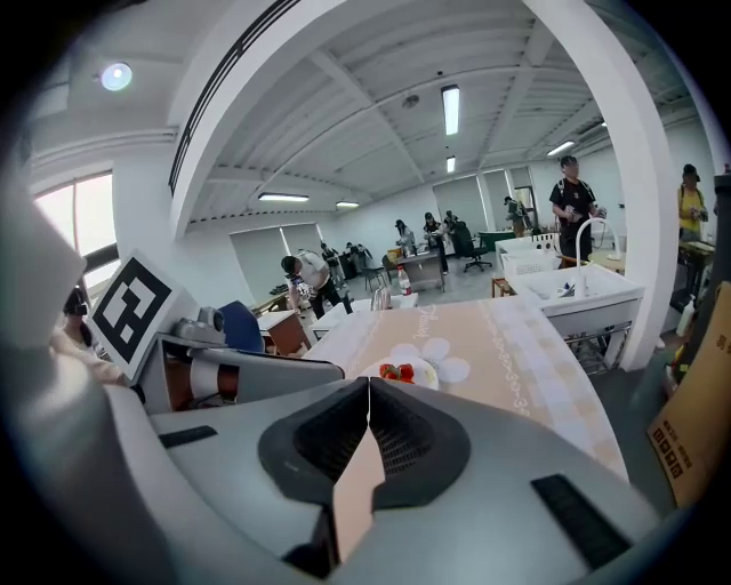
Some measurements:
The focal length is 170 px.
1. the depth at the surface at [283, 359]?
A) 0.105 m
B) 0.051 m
A
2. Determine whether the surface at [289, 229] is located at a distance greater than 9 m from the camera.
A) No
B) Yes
A
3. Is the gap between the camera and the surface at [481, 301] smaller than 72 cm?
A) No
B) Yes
B
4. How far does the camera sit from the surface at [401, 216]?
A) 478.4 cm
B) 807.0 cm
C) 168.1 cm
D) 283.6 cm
A
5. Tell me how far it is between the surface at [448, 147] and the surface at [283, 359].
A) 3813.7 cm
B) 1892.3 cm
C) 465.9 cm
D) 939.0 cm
C
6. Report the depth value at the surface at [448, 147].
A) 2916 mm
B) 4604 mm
A
